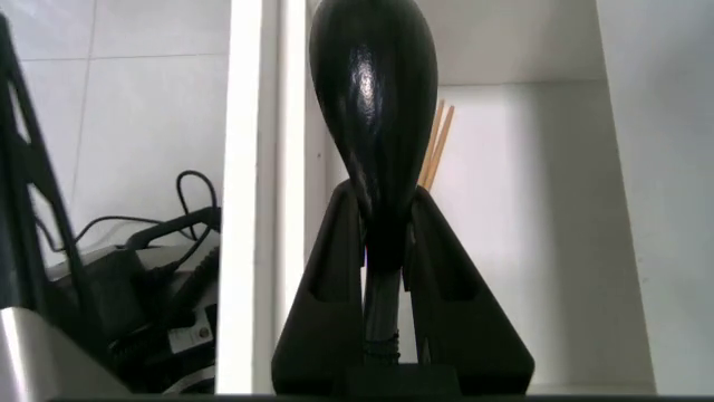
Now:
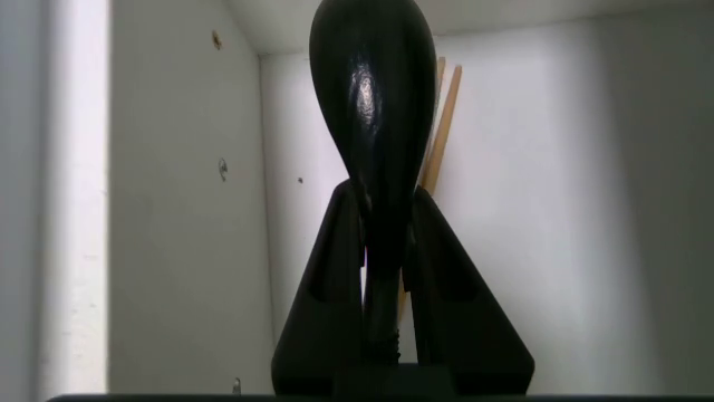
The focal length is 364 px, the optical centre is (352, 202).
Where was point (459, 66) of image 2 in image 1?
[452, 106]
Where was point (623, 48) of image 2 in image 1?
[549, 103]
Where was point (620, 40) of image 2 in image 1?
[548, 99]
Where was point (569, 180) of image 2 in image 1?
[515, 178]
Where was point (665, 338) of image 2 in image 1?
[564, 272]
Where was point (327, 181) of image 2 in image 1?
hidden
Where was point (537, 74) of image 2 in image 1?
[500, 114]
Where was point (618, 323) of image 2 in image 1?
[539, 263]
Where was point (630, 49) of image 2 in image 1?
[553, 104]
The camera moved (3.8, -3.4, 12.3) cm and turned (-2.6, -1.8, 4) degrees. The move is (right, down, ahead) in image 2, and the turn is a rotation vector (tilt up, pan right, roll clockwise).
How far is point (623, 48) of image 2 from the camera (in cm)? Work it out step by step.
Same point in image 1: (549, 103)
Lens distortion: small
Corrected for the turn = (549, 103) rotated by (2.6, 1.8, -4) degrees = (559, 69)
Parallax in x = 559 - 623 = -64 px
Pixels from centre = 559 - 352 = 207 px
Depth = (focal length · move right - pixels from centre · move ahead) / parallax = (364 · 3.8 - 207 · 12.3) / (-64) = (1383.2 - 2546.1) / (-64) = -1162.9 / (-64) = 18.2 cm
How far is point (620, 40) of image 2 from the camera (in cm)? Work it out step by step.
Same point in image 1: (548, 99)
Lens distortion: small
Corrected for the turn = (548, 99) rotated by (2.6, 1.8, -4) degrees = (558, 65)
Parallax in x = 558 - 620 = -62 px
Pixels from centre = 558 - 352 = 206 px
Depth = (focal length · move right - pixels from centre · move ahead) / parallax = (364 · 3.8 - 206 · 12.3) / (-62) = (1383.2 - 2533.8) / (-62) = -1150.6 / (-62) = 18.6 cm
